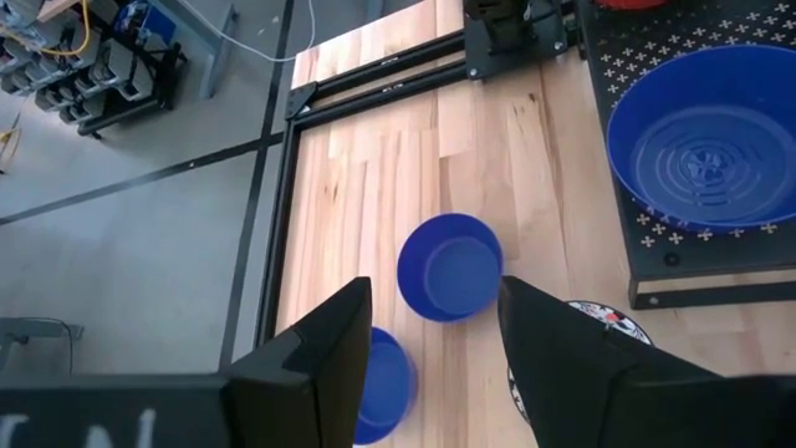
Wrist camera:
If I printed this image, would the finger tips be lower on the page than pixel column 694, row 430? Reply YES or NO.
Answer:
NO
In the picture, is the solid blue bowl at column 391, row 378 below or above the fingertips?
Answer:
below
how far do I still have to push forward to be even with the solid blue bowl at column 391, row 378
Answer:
~0.277 m
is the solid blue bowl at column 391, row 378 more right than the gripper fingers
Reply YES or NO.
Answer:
NO
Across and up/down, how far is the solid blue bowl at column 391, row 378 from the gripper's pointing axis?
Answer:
0.023 m left, 0.263 m down
